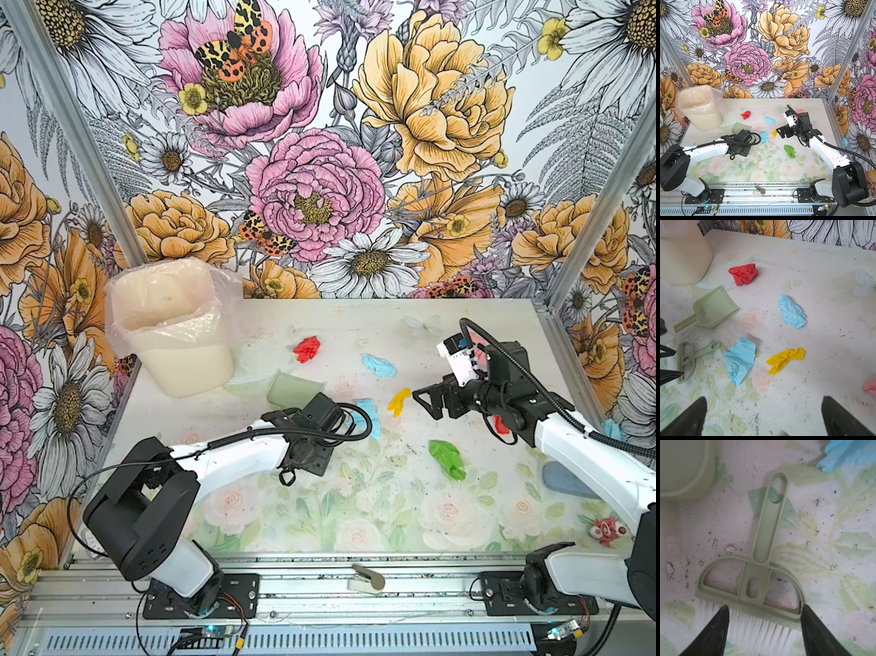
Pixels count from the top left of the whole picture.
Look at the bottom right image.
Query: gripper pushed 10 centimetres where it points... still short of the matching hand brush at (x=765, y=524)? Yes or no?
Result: No.
